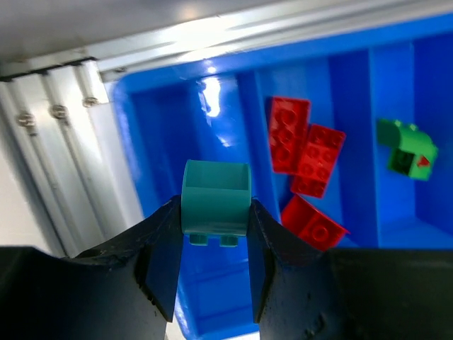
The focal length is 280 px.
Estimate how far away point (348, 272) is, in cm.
3.4
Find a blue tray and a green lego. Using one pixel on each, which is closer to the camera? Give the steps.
Blue tray: pixel (200, 110), depth ≈ 24.1 cm
Green lego: pixel (216, 197), depth ≈ 12.8 cm
Depths: 12.8 < 24.1
Answer: green lego
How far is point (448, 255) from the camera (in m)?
0.033
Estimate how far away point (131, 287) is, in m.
0.066
